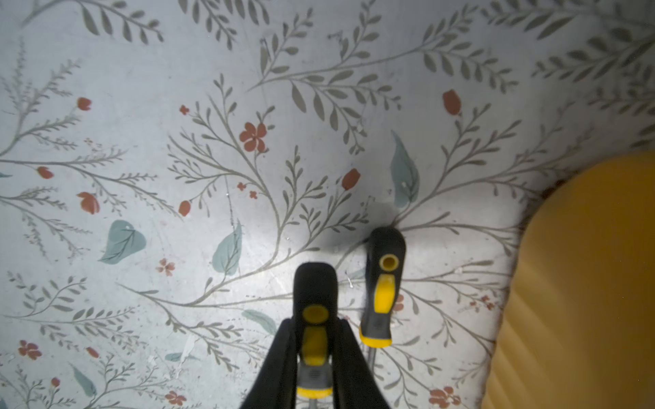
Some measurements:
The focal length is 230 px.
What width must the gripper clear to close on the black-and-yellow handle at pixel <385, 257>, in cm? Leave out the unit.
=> 1.5
